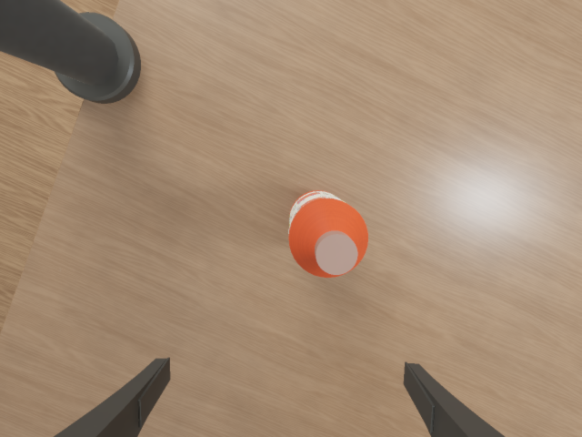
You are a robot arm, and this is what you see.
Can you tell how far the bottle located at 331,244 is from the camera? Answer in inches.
9.3 inches
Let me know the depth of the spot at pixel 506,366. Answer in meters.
0.431 meters
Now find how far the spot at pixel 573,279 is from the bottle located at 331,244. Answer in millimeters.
374 millimeters
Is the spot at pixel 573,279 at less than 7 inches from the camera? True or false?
False
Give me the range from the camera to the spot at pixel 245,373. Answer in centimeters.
43.2 centimeters
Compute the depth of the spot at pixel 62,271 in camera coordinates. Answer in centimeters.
41.0 centimeters
